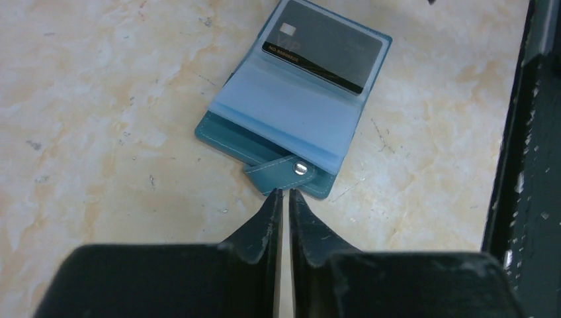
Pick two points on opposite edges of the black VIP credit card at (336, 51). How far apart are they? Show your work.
True size ≈ 8.4 cm
Endpoints: (275, 23), (371, 68)
Size in the image = √((371 − 275)² + (68 − 23)²) = 106 px
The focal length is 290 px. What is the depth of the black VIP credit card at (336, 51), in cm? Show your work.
Depth = focal length × true size / size in the image = 290 × 8.4 / 106 = 23.0 cm
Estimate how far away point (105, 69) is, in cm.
21.3
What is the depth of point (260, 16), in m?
0.247
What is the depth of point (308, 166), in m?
0.191
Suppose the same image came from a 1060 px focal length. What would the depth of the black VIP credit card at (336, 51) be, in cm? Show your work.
Depth = focal length × true size / size in the image = 1060 × 8.4 / 106 = 84.0 cm
